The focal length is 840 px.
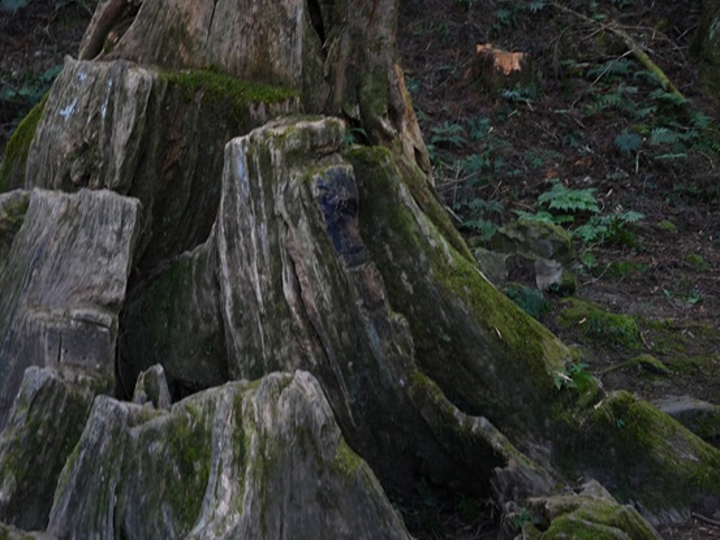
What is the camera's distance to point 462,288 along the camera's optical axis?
199 inches

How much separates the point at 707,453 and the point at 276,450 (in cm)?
276

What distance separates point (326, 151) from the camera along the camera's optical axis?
475 cm

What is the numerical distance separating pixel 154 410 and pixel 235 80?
2397mm

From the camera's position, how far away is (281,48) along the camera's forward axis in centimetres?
530

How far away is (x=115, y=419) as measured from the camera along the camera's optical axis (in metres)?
3.56

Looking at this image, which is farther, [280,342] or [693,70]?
[693,70]

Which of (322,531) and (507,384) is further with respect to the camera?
(507,384)

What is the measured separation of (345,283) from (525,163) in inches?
260

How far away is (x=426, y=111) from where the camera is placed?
1156cm

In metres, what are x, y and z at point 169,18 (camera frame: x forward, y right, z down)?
(5.47, -1.27, -1.68)

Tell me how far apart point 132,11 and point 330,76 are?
163cm

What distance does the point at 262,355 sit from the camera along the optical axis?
4.52m

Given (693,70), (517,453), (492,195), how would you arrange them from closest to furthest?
1. (517,453)
2. (492,195)
3. (693,70)

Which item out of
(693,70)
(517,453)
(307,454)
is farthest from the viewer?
(693,70)

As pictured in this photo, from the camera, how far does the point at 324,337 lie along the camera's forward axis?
4532mm

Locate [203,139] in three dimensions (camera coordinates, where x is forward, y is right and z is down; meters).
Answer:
(5.14, -0.97, -0.81)

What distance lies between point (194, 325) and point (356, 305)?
0.97 metres

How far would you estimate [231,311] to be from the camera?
4544 millimetres

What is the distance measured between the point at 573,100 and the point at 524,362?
26.3ft

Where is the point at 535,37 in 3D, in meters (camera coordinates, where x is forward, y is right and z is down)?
(13.50, 2.70, -3.64)

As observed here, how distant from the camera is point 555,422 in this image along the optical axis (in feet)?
16.2

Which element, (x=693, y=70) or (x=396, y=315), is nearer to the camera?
(x=396, y=315)
